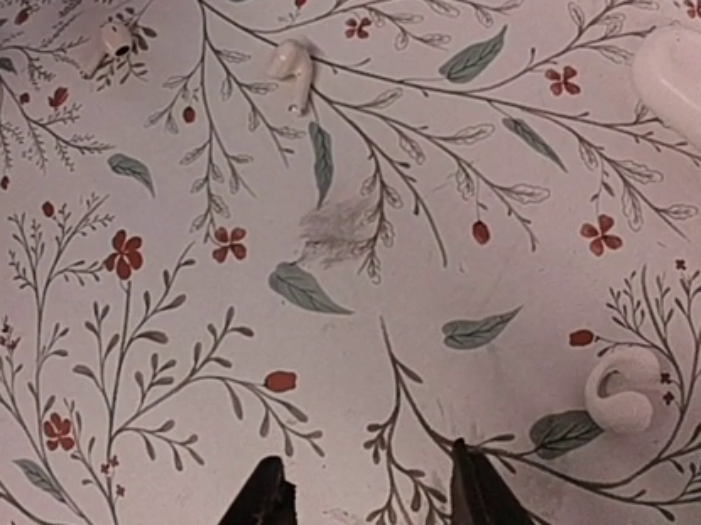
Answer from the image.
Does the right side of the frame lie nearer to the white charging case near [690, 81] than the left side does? yes
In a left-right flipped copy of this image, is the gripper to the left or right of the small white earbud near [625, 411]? right
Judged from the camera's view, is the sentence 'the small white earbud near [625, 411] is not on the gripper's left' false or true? true
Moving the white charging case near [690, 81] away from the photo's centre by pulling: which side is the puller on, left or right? right
